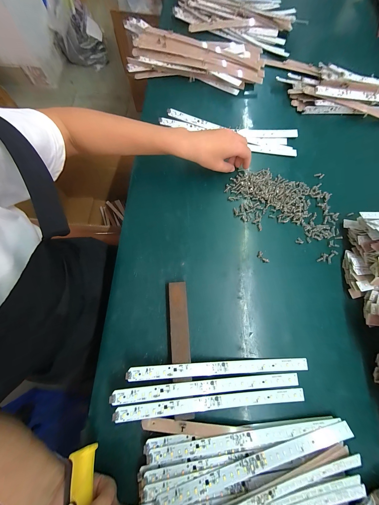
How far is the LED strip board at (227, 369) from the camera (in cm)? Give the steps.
Opposite edges: (125, 374), (306, 363)
Actual span ~ 28.3 cm
Span in pixels = sqrt((306 - 125)**2 + (374 - 363)**2) = 181 px
Focal length ~ 180 px
Distance from the camera = focal length * actual span / span in pixels = 180 * 28.3 / 181 = 28.1 cm
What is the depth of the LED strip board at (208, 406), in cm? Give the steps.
Opposite edges: (112, 416), (303, 393)
Actual span ~ 28.6 cm
Span in pixels = sqrt((303 - 112)**2 + (416 - 393)**2) = 192 px
Distance from the camera = focal length * actual span / span in pixels = 180 * 28.6 / 192 = 26.8 cm
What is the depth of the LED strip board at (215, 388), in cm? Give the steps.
Opposite edges: (109, 398), (297, 378)
Actual span ~ 28.6 cm
Span in pixels = sqrt((297 - 109)**2 + (398 - 378)**2) = 189 px
Distance from the camera = focal length * actual span / span in pixels = 180 * 28.6 / 189 = 27.2 cm
